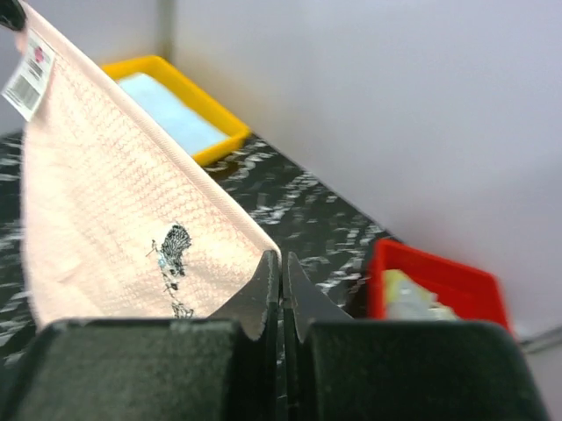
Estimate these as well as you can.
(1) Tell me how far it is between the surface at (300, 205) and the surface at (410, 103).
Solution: Approx. 327 millimeters.
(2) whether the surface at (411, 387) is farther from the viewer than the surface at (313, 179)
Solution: No.
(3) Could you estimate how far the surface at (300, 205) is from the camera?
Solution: Approx. 829 millimeters.
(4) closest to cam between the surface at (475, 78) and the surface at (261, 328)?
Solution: The surface at (261, 328).
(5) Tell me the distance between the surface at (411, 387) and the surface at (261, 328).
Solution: Approx. 46 millimeters.
